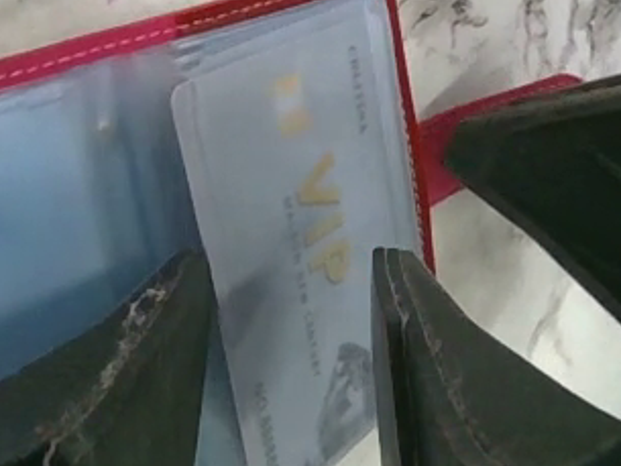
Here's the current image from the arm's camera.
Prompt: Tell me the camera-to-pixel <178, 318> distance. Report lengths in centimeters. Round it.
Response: 11cm

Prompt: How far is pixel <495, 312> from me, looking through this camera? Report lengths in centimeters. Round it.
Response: 24cm

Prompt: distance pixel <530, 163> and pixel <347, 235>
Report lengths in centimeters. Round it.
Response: 4cm

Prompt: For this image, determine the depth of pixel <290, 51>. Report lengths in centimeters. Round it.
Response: 16cm

